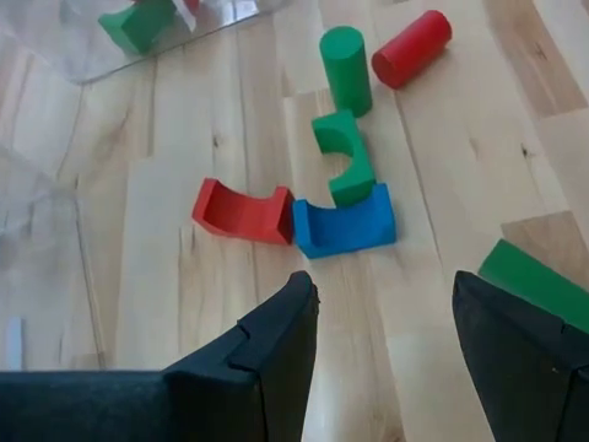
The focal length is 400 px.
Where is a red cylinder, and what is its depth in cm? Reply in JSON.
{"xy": [412, 49], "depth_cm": 29.7}
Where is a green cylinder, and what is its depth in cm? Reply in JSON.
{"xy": [345, 68], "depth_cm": 26.1}
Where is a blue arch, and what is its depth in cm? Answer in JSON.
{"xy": [344, 221], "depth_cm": 26.1}
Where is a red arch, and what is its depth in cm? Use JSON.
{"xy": [243, 211], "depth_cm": 27.5}
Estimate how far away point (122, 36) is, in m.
0.35
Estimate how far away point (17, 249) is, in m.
0.30
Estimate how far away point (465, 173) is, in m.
0.28
